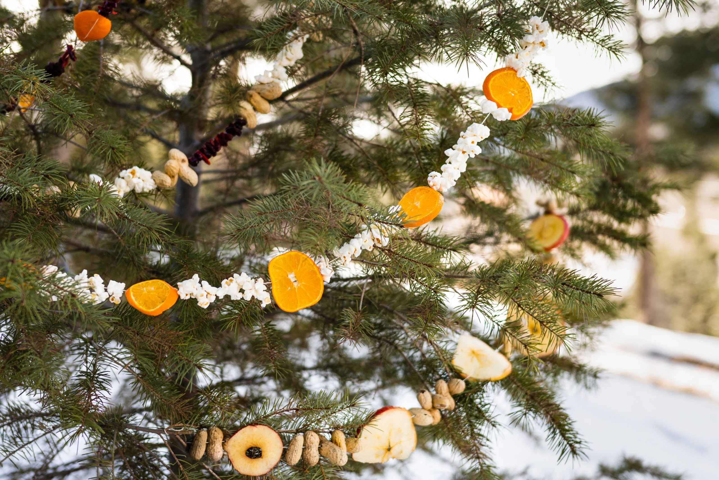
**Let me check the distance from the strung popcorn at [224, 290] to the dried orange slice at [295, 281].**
That's roughly 8.7cm.

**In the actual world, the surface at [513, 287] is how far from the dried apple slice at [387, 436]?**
24.6cm or so.

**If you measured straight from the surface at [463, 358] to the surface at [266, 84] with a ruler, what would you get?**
Roughly 47.0cm in a straight line.

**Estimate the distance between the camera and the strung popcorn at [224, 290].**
That's 64.6cm.

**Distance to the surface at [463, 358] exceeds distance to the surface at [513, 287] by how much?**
13.9cm, approximately.

